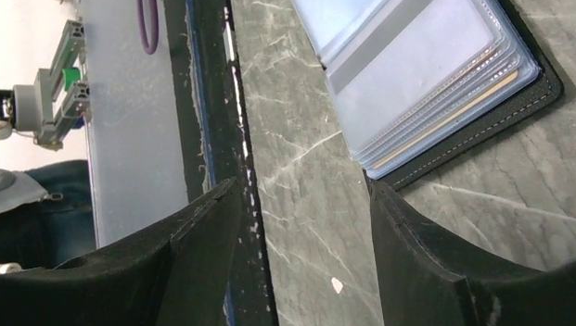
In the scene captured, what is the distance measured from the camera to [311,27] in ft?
0.778

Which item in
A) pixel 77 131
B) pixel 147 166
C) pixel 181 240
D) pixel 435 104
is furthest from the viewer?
pixel 77 131

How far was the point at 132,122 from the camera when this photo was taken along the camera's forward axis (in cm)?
55.5

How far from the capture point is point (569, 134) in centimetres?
14.2

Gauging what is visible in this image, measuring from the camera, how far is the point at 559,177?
14.6 cm

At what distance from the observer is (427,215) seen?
0.196m

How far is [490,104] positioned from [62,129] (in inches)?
38.83

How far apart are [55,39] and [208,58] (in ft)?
8.412

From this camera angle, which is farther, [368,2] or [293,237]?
[293,237]

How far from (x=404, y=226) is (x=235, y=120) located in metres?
0.257

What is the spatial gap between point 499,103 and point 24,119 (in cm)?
105.9

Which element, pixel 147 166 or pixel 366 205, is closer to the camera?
pixel 366 205

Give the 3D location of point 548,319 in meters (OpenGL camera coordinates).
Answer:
(0.025, -0.015, -0.038)

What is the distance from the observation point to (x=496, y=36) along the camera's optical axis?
14.6 centimetres

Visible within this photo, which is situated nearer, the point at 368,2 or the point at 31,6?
the point at 368,2

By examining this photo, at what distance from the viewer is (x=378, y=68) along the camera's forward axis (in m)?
0.195

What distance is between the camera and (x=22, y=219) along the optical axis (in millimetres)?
1012

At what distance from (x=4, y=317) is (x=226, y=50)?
31.7 cm

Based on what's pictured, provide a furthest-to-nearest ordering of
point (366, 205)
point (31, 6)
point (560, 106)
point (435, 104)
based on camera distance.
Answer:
point (31, 6), point (366, 205), point (435, 104), point (560, 106)

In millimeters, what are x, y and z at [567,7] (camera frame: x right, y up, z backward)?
(104, 58, -138)

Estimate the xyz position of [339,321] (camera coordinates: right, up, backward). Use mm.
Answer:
(32, -98, -253)

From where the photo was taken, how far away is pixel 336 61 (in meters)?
0.220

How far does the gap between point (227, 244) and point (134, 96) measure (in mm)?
461
